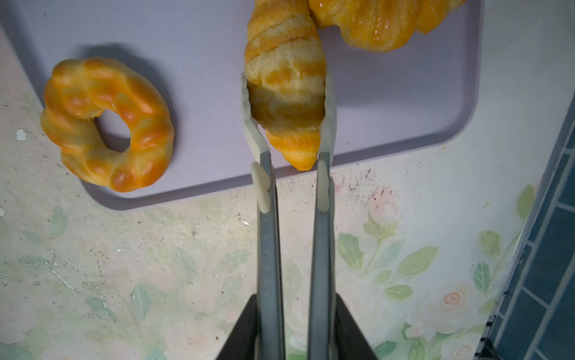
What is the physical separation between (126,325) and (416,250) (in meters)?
0.39

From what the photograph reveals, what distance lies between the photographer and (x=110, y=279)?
0.812 ft

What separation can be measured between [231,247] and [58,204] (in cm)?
18.9

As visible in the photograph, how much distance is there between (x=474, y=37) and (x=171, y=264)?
373 millimetres

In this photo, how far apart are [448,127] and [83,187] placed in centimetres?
36.3

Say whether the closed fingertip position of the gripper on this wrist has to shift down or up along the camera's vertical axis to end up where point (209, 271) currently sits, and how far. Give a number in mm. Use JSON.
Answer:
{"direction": "down", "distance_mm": 44}

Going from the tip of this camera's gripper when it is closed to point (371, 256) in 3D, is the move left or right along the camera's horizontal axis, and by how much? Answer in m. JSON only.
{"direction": "right", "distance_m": 0.096}

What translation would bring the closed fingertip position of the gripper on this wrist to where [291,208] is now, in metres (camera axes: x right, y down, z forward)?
(0.000, -0.030, 0.130)

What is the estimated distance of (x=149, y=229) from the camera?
22.9 centimetres

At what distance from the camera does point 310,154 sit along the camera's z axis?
142 millimetres

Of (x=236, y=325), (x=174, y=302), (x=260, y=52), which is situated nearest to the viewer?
(x=236, y=325)

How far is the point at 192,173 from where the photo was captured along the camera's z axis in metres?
0.21

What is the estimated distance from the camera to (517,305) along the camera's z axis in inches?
12.26

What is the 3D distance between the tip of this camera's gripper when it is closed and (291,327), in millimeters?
218

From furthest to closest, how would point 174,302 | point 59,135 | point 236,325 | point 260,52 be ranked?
point 174,302 > point 59,135 > point 260,52 > point 236,325

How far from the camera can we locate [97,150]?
18.2 centimetres

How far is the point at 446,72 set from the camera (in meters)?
0.19

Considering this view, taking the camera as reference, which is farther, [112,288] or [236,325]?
[112,288]

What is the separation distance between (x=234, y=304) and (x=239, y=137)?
198 millimetres

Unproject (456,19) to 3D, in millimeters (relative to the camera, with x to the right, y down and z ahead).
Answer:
(140, -136, 174)

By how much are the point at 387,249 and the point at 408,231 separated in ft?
0.10

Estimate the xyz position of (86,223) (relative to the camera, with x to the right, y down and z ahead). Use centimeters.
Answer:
(-23.1, 3.6, 22.6)

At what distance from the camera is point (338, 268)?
0.815ft

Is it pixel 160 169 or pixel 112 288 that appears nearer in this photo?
pixel 160 169

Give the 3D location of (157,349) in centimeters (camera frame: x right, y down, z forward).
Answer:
(-19.0, 21.0, 28.3)

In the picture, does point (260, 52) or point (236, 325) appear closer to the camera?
point (236, 325)

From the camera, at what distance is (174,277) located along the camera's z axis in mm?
248
